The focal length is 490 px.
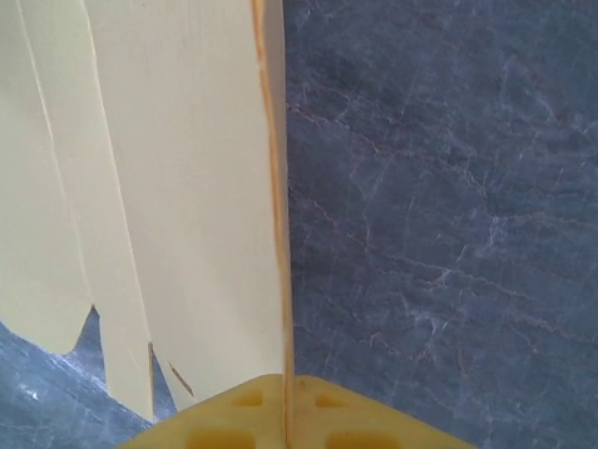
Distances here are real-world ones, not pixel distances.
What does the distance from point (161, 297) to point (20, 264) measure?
0.070m

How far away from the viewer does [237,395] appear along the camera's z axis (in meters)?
0.082

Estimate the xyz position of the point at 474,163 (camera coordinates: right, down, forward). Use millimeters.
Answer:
(108, -37, 301)

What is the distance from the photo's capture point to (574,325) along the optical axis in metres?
0.310

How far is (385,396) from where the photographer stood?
12.04 inches

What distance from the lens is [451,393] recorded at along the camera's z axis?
30.8 cm

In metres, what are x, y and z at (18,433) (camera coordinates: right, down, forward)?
(-0.170, 0.126, 0.294)

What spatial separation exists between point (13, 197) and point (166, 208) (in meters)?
0.073

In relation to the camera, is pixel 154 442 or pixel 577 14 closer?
pixel 154 442

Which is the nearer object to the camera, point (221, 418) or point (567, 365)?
point (221, 418)

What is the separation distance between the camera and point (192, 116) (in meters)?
0.141

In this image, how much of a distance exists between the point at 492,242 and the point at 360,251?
0.082 metres

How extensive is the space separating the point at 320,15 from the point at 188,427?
270mm

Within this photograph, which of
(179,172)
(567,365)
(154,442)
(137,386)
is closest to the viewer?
(154,442)

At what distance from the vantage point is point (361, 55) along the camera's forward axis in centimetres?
29.3

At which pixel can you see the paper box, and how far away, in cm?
(163, 168), 15.3 cm

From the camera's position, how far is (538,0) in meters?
0.297

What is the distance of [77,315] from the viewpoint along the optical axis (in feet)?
0.684
